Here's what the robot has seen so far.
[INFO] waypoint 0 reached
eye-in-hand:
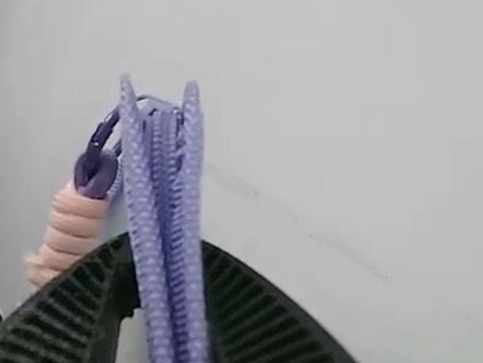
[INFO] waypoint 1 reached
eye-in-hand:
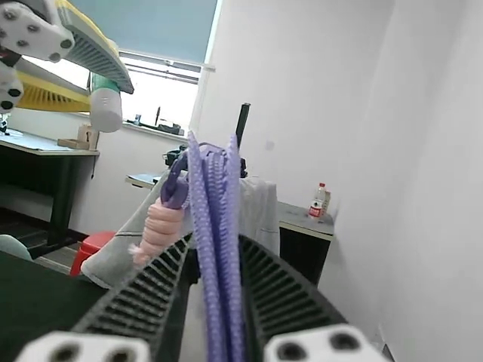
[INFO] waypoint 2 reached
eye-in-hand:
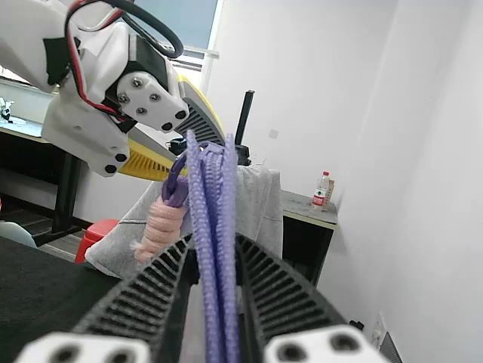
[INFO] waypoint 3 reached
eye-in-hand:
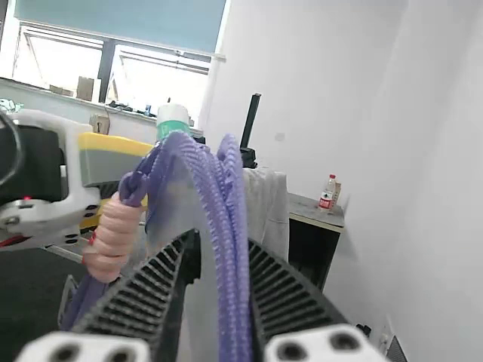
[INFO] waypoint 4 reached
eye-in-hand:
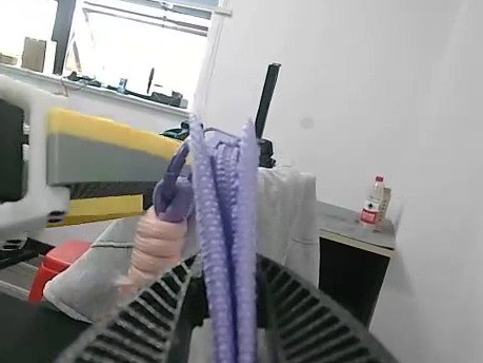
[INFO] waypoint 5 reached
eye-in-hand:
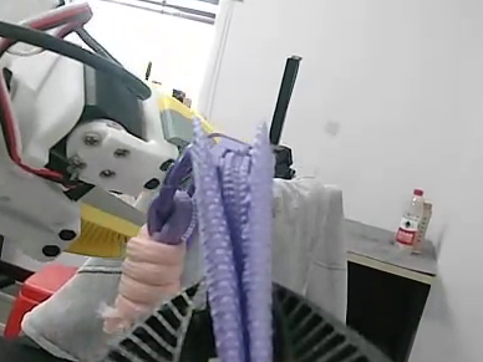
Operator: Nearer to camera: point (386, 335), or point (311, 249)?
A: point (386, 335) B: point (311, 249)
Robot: B
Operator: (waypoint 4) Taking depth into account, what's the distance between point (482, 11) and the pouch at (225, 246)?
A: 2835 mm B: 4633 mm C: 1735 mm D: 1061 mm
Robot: C
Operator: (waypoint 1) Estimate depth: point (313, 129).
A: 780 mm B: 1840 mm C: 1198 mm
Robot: B
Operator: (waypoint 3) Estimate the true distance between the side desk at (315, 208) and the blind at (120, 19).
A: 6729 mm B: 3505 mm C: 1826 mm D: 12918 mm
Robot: C
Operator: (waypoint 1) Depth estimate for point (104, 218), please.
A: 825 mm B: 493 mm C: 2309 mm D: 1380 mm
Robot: C
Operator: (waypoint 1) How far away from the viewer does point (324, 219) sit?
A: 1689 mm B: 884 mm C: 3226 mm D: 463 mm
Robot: A
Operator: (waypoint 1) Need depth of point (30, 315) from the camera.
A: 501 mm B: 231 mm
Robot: A
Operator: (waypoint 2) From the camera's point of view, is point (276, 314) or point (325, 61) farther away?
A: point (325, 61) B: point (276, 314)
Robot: A
